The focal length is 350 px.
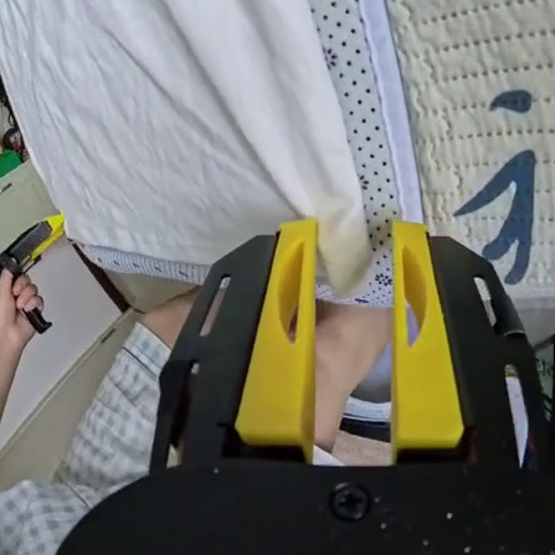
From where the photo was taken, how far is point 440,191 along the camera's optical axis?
177 mm

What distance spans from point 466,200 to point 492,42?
0.284 feet

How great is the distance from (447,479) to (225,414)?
0.044 m

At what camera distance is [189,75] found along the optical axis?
20.0cm

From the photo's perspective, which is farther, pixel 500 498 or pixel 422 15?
pixel 422 15

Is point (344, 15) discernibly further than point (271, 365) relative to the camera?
Yes

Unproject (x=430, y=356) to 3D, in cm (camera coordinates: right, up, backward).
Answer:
(3.3, -1.8, -7.2)

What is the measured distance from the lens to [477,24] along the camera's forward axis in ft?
0.370

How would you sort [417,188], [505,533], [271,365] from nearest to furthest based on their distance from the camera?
[505,533], [271,365], [417,188]

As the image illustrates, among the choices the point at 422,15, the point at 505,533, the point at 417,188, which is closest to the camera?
the point at 505,533

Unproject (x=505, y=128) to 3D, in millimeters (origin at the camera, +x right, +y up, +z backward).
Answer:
(110, 72, -136)

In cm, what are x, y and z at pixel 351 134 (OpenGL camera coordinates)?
(3.8, 7.6, -17.2)

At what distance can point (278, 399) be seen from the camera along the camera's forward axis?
72mm

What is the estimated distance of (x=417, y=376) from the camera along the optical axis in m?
0.070

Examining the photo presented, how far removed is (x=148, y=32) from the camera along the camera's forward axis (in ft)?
0.644

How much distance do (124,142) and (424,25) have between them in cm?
26.0

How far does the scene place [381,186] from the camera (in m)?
0.182

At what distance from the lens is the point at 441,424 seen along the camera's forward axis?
0.199ft

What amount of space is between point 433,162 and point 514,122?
5.0cm

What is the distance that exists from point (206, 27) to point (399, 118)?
12.0 cm

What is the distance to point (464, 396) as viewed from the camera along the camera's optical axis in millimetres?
63

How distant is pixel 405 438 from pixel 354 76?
161 mm
